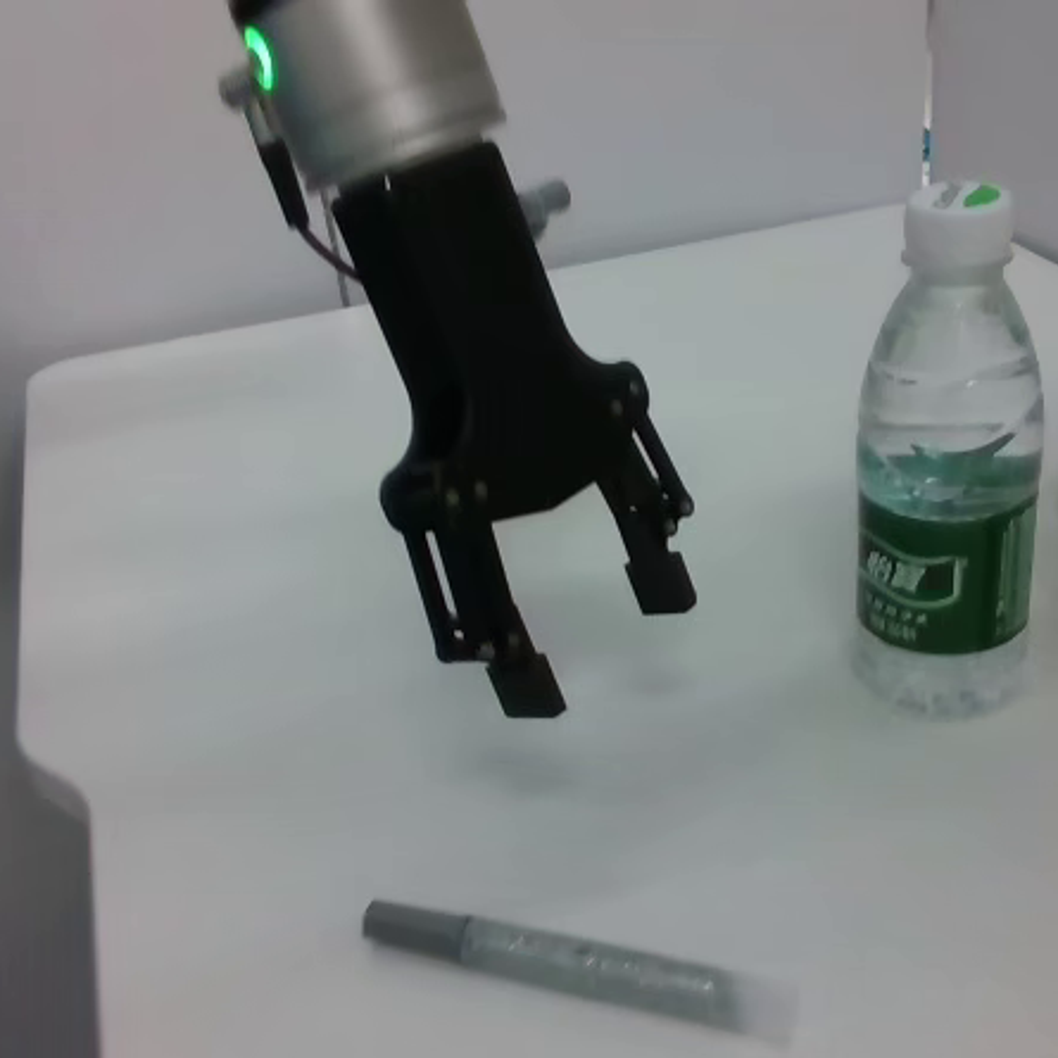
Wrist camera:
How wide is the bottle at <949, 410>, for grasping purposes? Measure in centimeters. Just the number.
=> 5.7
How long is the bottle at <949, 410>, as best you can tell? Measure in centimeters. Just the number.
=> 18.2
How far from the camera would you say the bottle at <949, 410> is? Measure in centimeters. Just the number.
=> 45.5
